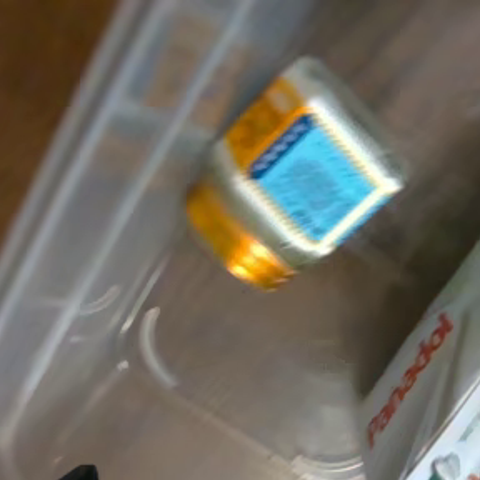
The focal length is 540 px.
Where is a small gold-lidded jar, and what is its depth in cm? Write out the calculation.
Location: (302, 174)
Opposite edges: (236, 122), (343, 239)
Apparent size = sqrt((343 - 236)**2 + (239 - 122)**2) = 159 px
Actual size ~ 4.1 cm
Depth = focal length * actual size / apparent size = 540 * 4.1 / 159 = 13.9 cm
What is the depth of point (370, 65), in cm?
16.0
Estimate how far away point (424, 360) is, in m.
0.160
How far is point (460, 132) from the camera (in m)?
0.165
